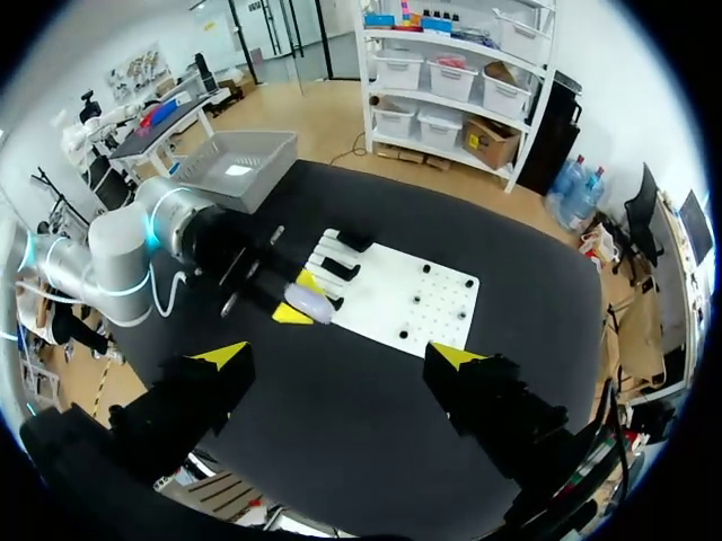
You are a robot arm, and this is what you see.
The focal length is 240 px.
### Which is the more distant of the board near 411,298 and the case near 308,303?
That would be the board.

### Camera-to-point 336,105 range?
Around 2313 mm.

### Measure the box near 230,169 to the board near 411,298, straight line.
618 mm

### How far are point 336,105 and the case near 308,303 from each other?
approx 2789 mm

